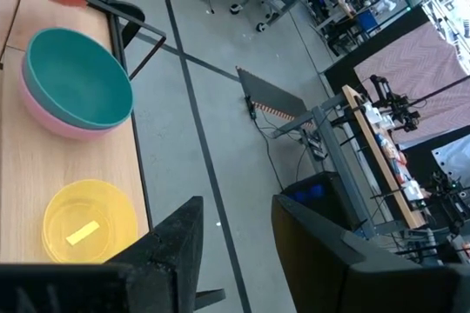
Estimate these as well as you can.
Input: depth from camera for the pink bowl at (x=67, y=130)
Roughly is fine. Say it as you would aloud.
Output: thirty-seven centimetres
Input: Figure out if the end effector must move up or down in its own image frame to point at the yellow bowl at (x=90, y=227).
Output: down
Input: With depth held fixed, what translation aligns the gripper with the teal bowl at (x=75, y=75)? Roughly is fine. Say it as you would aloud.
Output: left by twenty-two centimetres; up by two centimetres
